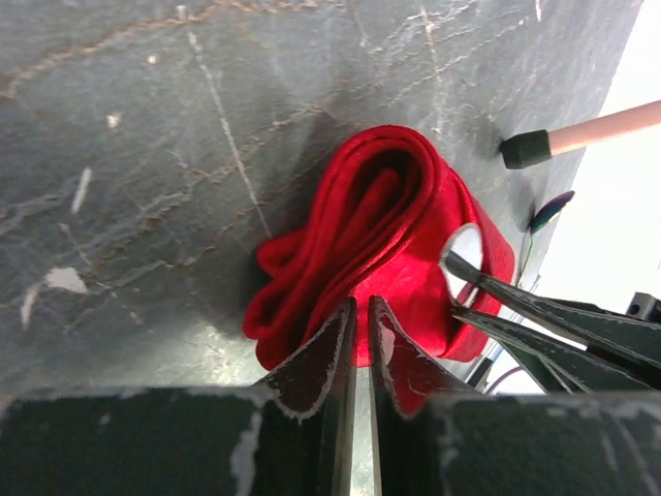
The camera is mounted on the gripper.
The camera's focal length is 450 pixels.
Judging from the image, how far is point (354,97) from point (405,110)? I need it in mm.
=> 32
What's the camera depth reading for point (405,110)? I need it in mm.
=> 154
Let me know whether point (17,118) is farther from the camera than 50 mm.
=> Yes
Can you see whether point (147,304) or point (386,58) is farther from the camera?
=> point (386,58)
Need the closer of point (559,255) and point (354,97) to the camera.
=> point (354,97)
If I'm looking through this camera, how far away is point (241,258)? I need it in mm.
=> 119
